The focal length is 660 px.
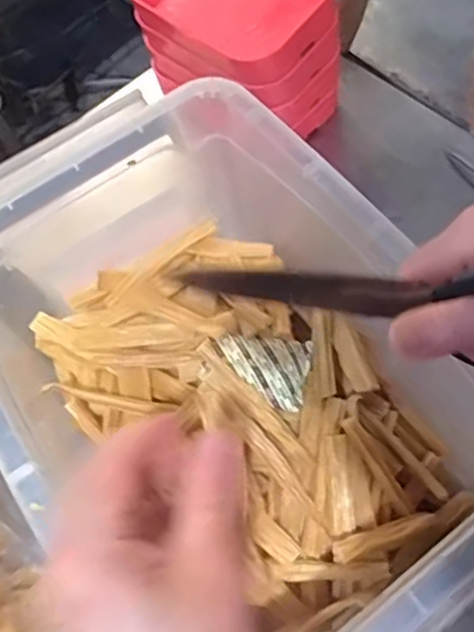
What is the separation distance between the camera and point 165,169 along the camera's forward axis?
554mm

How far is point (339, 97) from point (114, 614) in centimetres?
56.7

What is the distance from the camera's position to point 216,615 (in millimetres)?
231

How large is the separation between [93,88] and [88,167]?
1.265m

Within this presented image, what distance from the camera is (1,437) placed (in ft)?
1.267

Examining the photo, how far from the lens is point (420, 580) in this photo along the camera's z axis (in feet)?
1.039

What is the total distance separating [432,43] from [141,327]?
0.456 m

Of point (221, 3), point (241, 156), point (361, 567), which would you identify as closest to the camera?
point (361, 567)

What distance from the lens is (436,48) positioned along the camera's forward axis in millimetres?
689

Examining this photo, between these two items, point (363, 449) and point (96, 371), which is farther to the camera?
point (96, 371)

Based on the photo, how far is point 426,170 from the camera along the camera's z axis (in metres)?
0.628

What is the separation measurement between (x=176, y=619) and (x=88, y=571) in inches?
1.33

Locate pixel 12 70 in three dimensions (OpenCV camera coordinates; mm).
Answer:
(-464, -515, 1411)

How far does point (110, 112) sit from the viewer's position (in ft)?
1.685

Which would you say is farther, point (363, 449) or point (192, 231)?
point (192, 231)

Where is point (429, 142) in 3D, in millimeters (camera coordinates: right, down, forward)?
(190, -172, 634)

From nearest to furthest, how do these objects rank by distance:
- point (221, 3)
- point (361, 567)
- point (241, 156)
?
point (361, 567) → point (241, 156) → point (221, 3)

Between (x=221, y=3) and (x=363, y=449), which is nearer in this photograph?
(x=363, y=449)

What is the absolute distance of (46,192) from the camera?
18.43 inches

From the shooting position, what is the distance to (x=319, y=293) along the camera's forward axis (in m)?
0.306

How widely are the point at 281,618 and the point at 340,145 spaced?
1.440ft

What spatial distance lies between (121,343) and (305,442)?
0.159 metres

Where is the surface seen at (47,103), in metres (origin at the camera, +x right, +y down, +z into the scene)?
(-0.436, -0.498, 1.572)
